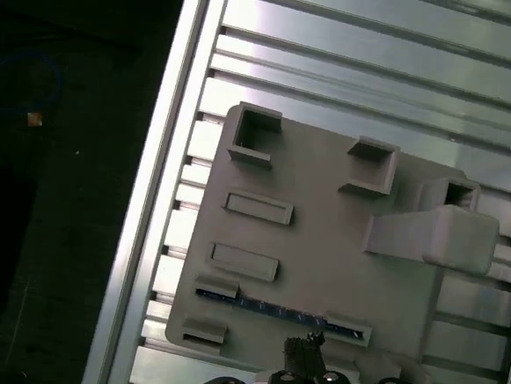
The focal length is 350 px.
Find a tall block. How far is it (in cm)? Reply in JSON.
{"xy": [440, 233], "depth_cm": 16.1}
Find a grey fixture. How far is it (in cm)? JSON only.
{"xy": [325, 220], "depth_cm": 29.5}
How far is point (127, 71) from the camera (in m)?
1.082
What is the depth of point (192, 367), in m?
0.292
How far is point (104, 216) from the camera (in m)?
1.060
